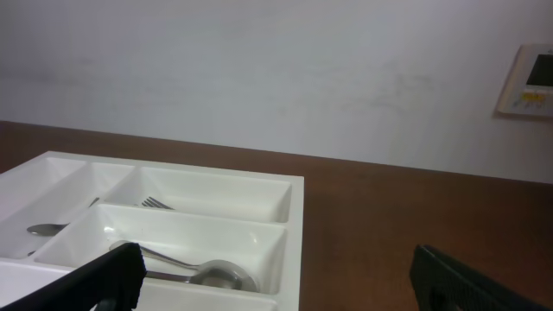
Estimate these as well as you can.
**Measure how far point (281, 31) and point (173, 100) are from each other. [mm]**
about 286 millimetres

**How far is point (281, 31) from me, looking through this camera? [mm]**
about 548 millimetres

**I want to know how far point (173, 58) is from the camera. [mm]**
about 600 millimetres

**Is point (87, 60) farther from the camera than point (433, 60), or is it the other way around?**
point (87, 60)

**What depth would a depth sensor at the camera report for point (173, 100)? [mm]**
about 638 millimetres

